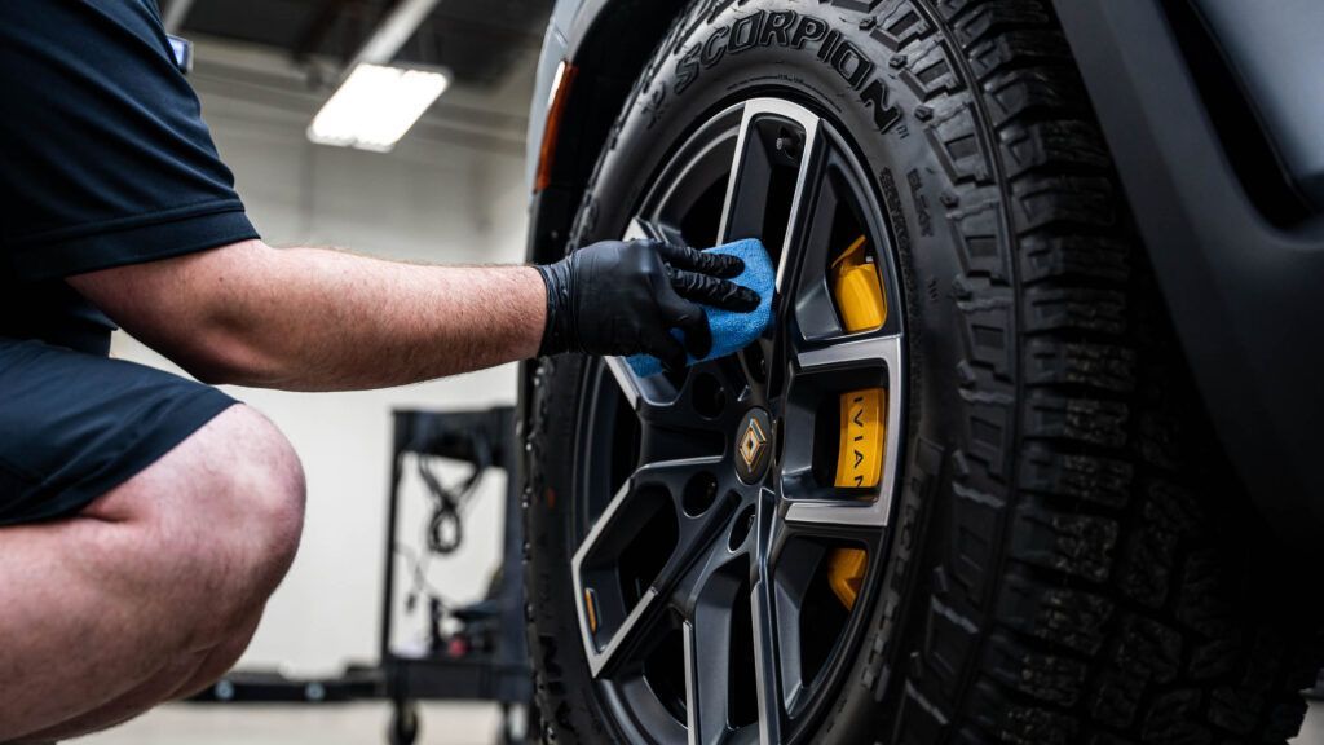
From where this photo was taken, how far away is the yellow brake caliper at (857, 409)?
Estimated at 1.46 m.
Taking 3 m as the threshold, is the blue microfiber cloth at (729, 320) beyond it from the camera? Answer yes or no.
no
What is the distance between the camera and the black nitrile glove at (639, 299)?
That's 1.58 m.
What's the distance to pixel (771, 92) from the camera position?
Around 1.52 m.
